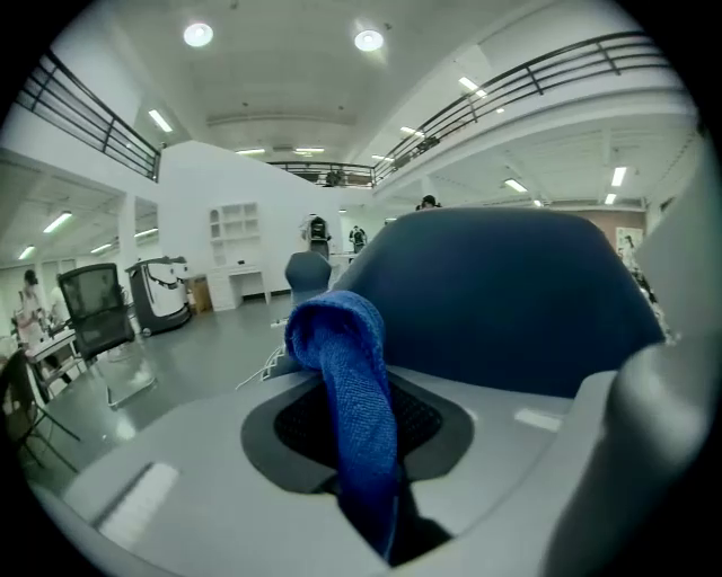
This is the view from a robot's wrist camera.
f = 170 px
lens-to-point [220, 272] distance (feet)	7.3
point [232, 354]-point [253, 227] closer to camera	point [232, 354]
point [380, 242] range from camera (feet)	0.5
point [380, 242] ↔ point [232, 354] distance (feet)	5.4
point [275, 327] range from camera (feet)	5.7
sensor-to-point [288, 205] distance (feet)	9.5
